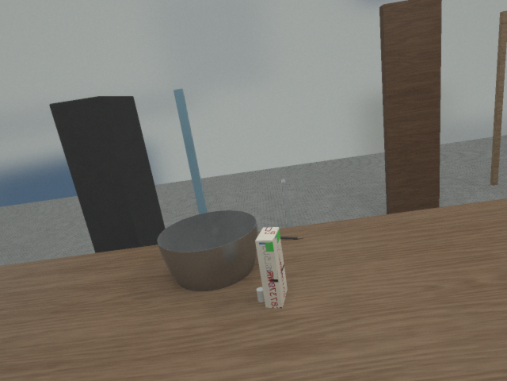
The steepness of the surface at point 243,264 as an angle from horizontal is 76°.
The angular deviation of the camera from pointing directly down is 74°.
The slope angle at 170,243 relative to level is 81°.
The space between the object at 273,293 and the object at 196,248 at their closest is 2.5in.
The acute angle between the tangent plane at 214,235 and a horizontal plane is 77°.
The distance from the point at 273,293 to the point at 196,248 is 12.8in.
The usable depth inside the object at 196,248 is 3.9in.
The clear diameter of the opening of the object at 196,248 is 9.0in.
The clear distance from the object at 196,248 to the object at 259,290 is 2.9in.
